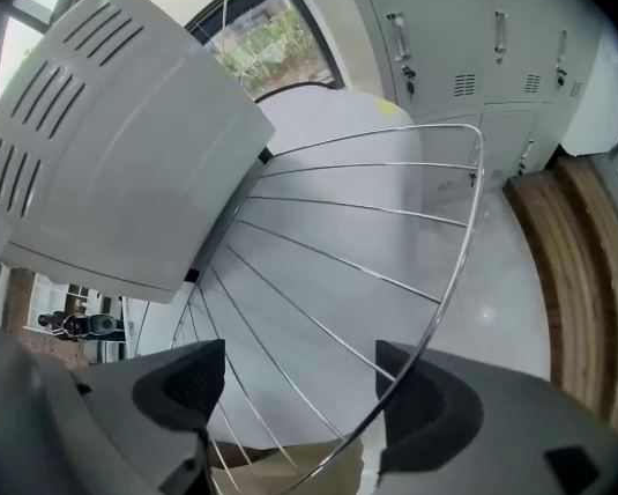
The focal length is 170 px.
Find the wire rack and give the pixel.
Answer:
(344, 255)

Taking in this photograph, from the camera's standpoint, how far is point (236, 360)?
0.139 meters

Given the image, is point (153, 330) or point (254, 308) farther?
point (153, 330)

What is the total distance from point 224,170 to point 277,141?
0.100 m

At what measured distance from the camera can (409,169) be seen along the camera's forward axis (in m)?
0.135

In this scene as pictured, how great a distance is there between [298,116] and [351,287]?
0.824 ft

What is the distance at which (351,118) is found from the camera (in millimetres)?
181

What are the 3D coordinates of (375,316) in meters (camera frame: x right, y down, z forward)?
(0.046, 0.047, 0.111)

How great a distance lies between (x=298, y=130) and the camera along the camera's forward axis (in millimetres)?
213

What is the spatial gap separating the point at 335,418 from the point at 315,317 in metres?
0.079

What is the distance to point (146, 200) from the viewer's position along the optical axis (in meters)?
0.116

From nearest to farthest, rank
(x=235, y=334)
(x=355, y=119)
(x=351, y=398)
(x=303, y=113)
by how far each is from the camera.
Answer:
(x=351, y=398), (x=235, y=334), (x=355, y=119), (x=303, y=113)

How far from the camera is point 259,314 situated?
0.478 ft

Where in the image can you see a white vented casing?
(116,152)

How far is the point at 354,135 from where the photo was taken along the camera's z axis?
161mm

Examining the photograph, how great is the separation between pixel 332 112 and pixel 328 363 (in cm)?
27.6

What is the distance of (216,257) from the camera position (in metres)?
0.194

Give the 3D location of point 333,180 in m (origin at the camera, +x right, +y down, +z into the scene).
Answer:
(0.023, -0.063, 0.159)

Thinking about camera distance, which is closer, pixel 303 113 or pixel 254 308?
pixel 254 308
